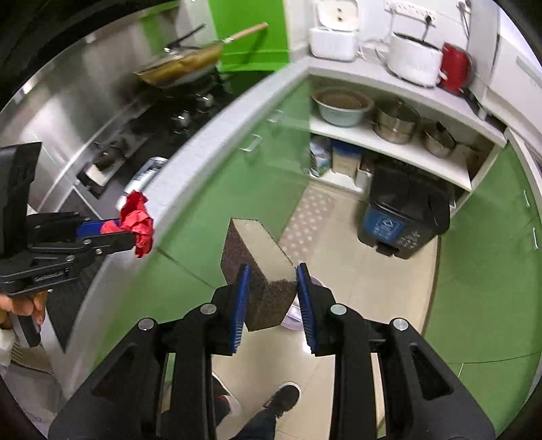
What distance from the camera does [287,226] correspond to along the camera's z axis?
3.845 feet

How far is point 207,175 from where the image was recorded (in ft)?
1.336

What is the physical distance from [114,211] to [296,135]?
717 mm

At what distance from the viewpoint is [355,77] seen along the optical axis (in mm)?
594

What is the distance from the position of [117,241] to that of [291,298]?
14.8 centimetres

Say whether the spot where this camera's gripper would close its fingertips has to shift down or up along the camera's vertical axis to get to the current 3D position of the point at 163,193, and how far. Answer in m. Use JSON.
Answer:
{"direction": "up", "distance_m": 0.085}

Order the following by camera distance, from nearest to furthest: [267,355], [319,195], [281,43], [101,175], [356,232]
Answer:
[101,175], [281,43], [267,355], [356,232], [319,195]

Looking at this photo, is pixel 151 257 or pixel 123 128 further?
pixel 123 128

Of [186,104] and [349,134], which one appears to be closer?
[186,104]

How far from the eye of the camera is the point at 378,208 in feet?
2.521

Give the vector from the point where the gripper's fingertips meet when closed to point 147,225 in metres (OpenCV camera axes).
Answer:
(-0.115, -0.031, 0.041)

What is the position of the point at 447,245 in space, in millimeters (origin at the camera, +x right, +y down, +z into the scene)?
(983, 147, 842)

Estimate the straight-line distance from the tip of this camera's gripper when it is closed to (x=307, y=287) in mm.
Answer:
36

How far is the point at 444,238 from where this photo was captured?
92.2 cm

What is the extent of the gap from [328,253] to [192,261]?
2.537 feet

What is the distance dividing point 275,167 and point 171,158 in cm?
40.5

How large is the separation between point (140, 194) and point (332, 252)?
1020 mm

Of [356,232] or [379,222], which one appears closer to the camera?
[379,222]

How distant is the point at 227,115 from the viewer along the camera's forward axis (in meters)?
0.474

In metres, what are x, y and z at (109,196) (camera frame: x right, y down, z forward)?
(-0.373, -0.053, 0.373)

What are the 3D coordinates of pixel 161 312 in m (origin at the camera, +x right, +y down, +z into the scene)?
(-0.256, 0.217, 0.406)

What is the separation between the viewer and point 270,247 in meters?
0.137

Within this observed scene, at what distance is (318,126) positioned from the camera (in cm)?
97.0

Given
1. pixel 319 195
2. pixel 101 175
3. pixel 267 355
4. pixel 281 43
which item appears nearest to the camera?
pixel 101 175

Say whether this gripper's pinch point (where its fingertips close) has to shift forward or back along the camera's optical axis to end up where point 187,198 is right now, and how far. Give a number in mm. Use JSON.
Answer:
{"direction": "forward", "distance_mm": 244}

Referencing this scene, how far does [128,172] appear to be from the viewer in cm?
40.4

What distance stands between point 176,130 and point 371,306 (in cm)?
107.0
